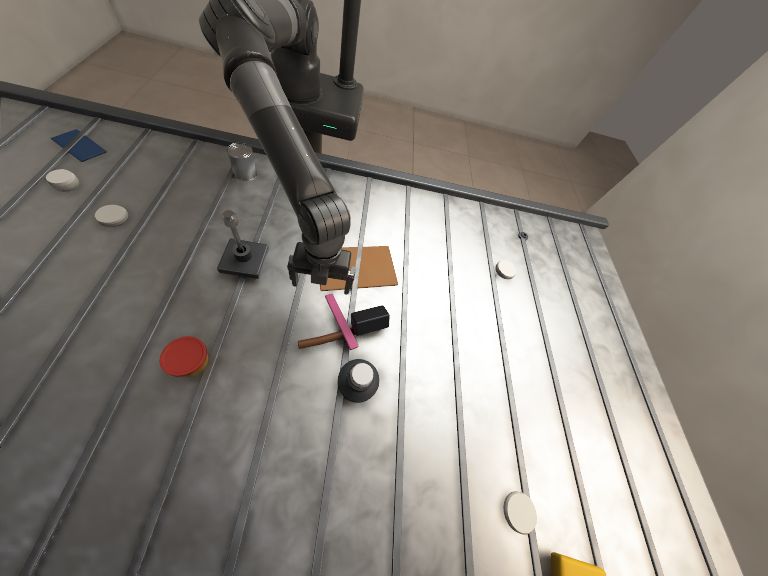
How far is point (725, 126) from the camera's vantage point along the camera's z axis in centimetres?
154.9

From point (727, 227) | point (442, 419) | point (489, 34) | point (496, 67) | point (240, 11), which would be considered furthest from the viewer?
point (496, 67)

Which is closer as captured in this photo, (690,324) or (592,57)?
(690,324)

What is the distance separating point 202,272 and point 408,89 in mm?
2597

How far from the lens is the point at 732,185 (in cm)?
148.0

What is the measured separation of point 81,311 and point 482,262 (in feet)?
3.388

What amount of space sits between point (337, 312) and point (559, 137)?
3.195m

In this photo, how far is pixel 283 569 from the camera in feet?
1.613

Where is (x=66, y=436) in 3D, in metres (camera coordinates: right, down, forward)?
(-0.574, 0.269, 0.517)

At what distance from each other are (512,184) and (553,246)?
158.4cm

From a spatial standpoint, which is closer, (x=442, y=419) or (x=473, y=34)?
(x=442, y=419)

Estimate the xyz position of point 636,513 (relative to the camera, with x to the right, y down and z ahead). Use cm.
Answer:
(57.9, 51.7, 65.6)

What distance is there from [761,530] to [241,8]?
2468 mm

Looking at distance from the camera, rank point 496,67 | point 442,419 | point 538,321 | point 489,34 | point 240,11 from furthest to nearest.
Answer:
1. point 496,67
2. point 489,34
3. point 538,321
4. point 442,419
5. point 240,11

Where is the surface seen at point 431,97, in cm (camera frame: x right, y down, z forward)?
(42.9, -172.2, 258.4)

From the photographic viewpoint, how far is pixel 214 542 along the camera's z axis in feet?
1.608

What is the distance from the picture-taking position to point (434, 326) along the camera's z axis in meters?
0.783

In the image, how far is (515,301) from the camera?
885 millimetres

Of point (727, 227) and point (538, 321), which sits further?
point (727, 227)

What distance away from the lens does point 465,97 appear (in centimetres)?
256.6

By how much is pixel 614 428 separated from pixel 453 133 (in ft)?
8.364

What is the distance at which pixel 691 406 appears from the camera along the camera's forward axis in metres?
1.499

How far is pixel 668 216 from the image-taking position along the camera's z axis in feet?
5.762
